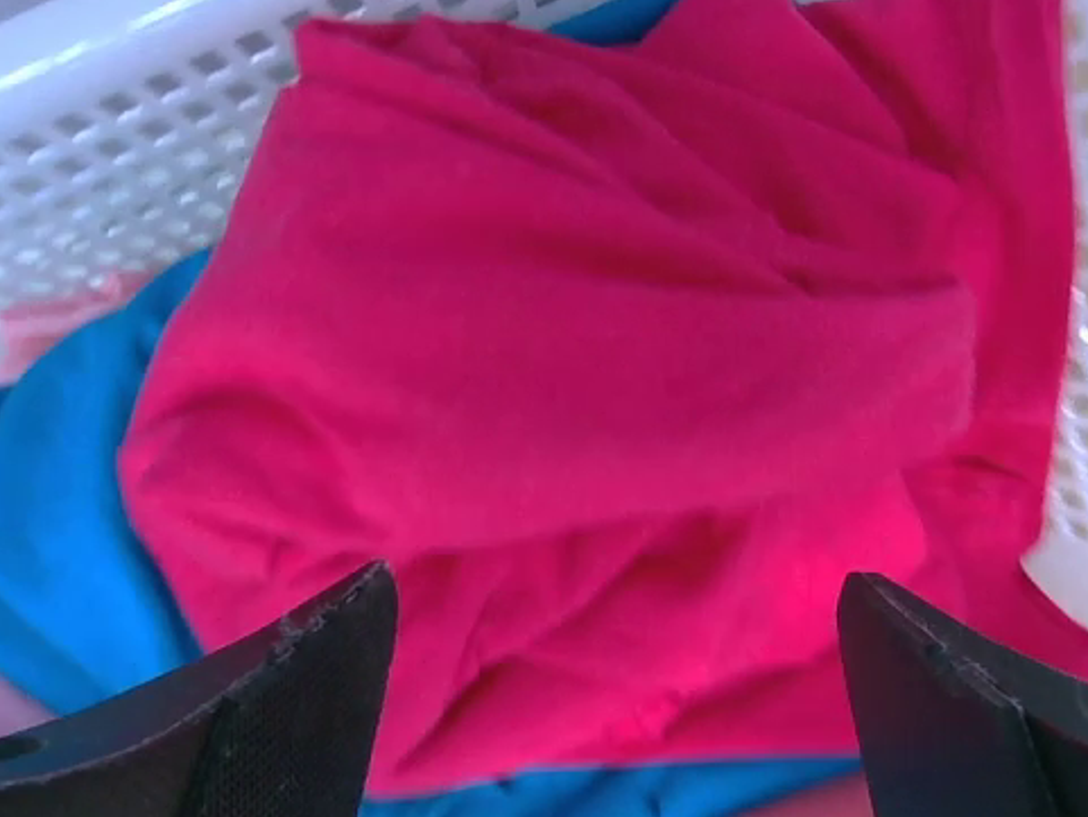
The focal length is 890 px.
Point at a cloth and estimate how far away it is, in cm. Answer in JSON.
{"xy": [666, 333], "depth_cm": 19.0}
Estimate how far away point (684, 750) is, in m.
0.249
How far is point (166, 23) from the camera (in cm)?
17.0
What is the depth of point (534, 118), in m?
0.185
